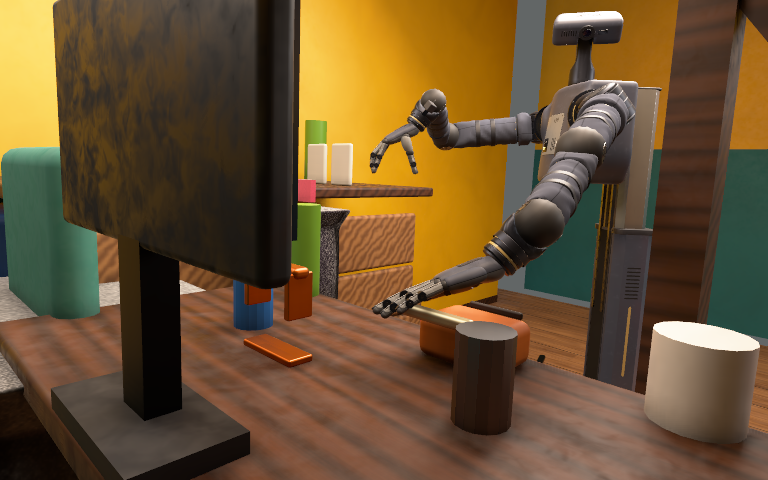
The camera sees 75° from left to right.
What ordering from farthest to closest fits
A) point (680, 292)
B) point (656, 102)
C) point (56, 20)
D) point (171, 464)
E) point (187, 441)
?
point (656, 102), point (680, 292), point (56, 20), point (187, 441), point (171, 464)

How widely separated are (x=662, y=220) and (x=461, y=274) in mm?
478

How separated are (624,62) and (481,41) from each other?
50.04 inches

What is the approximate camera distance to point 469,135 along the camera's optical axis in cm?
168.2

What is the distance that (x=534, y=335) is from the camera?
335.5 cm

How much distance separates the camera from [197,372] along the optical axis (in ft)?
2.321

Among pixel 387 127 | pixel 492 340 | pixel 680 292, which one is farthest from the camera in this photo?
pixel 387 127

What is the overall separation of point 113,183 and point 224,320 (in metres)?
0.467

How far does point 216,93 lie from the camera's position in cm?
36.7

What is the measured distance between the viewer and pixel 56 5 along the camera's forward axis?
0.630 meters

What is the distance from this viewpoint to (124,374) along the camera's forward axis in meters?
0.553

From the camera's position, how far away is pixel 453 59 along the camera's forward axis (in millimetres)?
3402

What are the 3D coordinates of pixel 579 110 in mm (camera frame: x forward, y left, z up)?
(1229, -481, 318)

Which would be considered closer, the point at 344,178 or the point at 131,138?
the point at 131,138

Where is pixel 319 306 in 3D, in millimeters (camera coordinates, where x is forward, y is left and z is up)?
(1069, 138, -142)

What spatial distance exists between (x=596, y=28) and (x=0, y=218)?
1688 mm

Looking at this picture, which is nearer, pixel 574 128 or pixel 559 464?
pixel 559 464

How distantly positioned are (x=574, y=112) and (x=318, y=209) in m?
0.717

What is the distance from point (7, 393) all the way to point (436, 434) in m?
0.591

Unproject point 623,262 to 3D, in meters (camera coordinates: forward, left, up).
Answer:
(1.423, -0.682, -0.064)

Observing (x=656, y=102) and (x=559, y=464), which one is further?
(x=656, y=102)

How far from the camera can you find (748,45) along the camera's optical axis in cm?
342.6

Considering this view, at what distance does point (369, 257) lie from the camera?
6.555 ft
